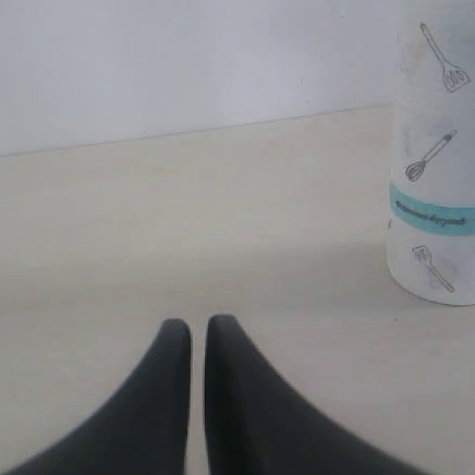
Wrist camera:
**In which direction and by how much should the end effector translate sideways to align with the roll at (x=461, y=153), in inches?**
right: 6 in

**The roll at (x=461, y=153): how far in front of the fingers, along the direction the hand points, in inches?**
about 8 in

